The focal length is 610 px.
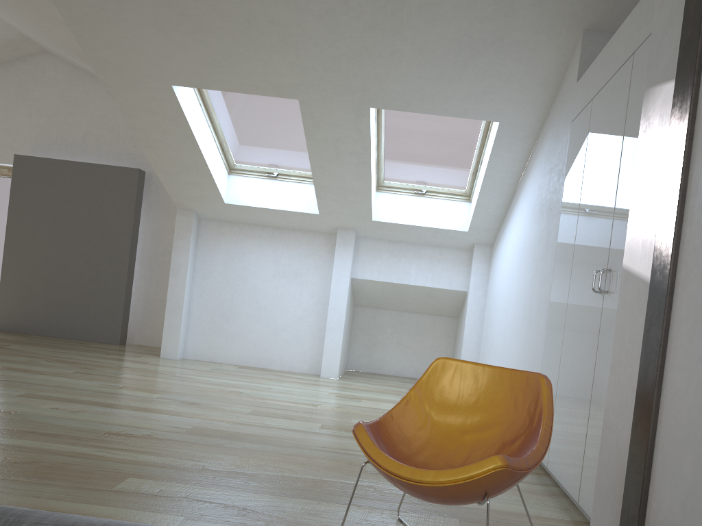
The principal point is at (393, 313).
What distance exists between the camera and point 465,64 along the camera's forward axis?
14.4 ft

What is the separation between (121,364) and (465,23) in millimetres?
4506

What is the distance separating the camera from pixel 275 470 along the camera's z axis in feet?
10.3

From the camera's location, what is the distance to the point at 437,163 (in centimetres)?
619

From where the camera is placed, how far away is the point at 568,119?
4083mm

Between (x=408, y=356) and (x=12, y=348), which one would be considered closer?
(x=12, y=348)

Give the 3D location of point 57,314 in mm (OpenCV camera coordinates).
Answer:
(-4248, 7, 7694)

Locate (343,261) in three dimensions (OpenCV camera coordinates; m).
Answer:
(-0.56, -0.59, 6.91)

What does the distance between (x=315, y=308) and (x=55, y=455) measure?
4273 millimetres

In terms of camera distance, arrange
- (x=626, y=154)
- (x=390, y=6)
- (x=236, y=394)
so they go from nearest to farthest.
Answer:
1. (x=626, y=154)
2. (x=390, y=6)
3. (x=236, y=394)

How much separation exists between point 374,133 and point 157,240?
150 inches

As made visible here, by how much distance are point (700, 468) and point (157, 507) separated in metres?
1.98

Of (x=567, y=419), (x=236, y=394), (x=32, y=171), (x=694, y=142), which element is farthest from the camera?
(x=32, y=171)

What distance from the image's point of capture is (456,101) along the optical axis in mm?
4750

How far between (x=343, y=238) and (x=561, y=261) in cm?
352

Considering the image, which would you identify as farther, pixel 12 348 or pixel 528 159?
pixel 12 348

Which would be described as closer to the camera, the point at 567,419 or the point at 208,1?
the point at 567,419

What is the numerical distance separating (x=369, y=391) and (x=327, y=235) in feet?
6.42

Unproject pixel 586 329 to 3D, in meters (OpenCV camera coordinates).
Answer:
(0.99, 0.08, 3.12)

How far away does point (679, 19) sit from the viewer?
201 centimetres

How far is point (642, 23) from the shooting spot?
2.83 meters

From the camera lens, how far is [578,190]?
3618 millimetres

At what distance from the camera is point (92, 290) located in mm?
7684
